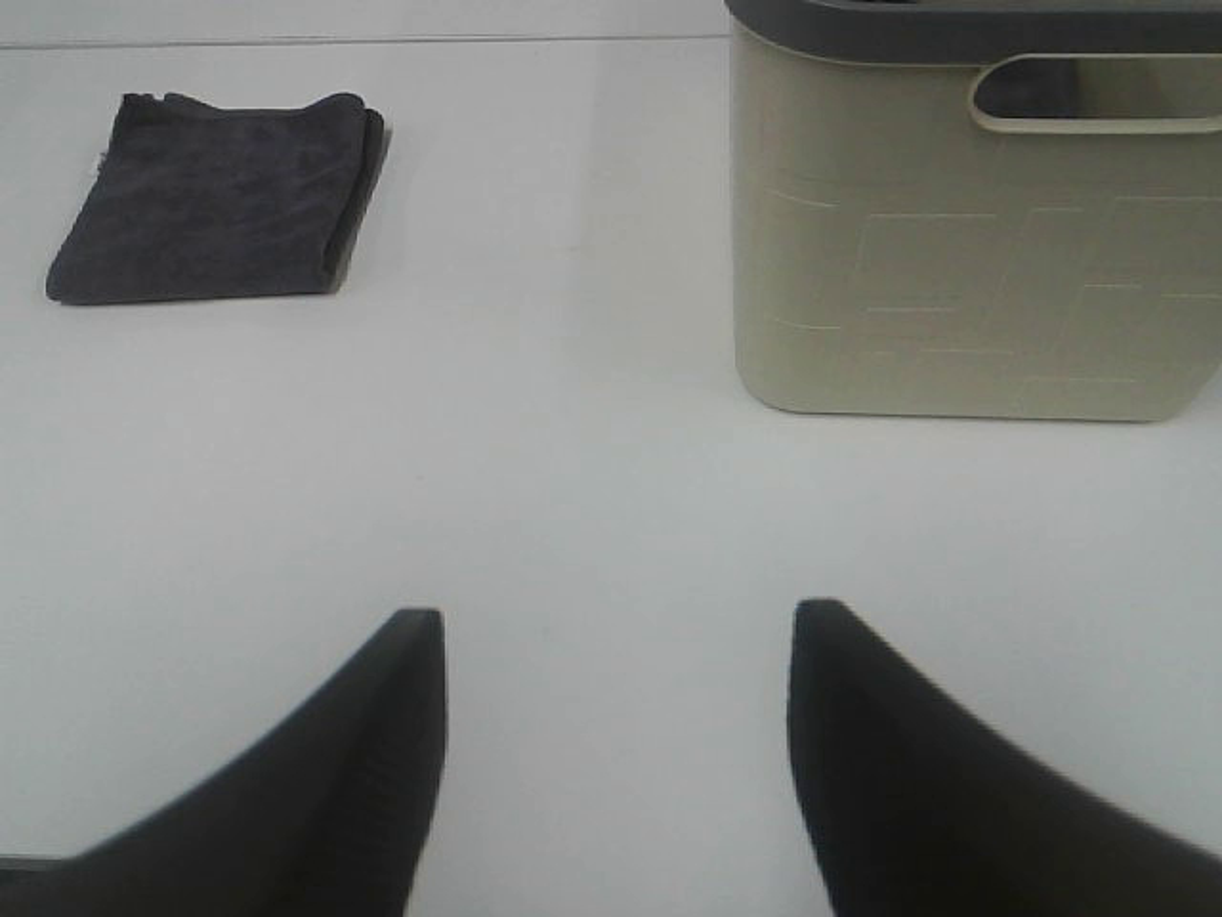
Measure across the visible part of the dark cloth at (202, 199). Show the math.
True span ≈ 15.7 cm
Edges: (86, 199), (365, 199)
Span in pixels = 365 - 86 = 279 px
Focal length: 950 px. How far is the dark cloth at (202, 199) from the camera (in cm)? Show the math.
Distance = focal length · true span / span in pixels = 950 · 15.7 / 279 = 53.5 cm
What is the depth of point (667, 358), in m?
0.490
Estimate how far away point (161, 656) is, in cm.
39.2
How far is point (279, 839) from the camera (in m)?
0.070
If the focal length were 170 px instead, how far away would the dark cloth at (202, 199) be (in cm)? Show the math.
Distance = focal length · true span / span in pixels = 170 · 15.7 / 279 = 9.6 cm
